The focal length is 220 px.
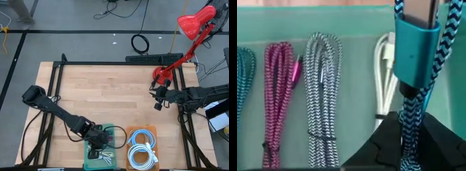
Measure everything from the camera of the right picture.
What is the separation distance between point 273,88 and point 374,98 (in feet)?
0.29

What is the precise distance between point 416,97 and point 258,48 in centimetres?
15.9

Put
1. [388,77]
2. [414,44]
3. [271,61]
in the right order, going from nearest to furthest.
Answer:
1. [414,44]
2. [271,61]
3. [388,77]

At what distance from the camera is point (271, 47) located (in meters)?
0.19

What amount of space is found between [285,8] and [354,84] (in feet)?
0.30

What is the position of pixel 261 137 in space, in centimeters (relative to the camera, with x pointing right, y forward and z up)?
(-7.2, 19.7, -4.3)

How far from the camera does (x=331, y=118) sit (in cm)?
19.5

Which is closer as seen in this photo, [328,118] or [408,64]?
[408,64]

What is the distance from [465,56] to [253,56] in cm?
19.1

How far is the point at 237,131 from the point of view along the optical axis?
0.19 m

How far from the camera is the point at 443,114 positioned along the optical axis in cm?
23.3

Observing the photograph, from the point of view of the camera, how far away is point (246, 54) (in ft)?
0.60

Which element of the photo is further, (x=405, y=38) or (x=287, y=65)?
(x=287, y=65)

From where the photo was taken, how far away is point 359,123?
0.21 meters

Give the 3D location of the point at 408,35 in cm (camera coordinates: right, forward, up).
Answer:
(1.8, 6.8, 1.6)

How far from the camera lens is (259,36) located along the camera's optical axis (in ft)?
0.62

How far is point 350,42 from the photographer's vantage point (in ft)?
0.71

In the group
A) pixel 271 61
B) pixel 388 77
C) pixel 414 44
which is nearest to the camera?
pixel 414 44

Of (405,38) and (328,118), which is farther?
(328,118)

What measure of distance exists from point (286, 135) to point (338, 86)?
6.1 centimetres

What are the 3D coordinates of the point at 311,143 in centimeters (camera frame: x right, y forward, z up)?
(-3.2, 19.6, -4.8)

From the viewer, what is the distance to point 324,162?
0.642 ft

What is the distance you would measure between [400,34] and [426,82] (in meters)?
0.02
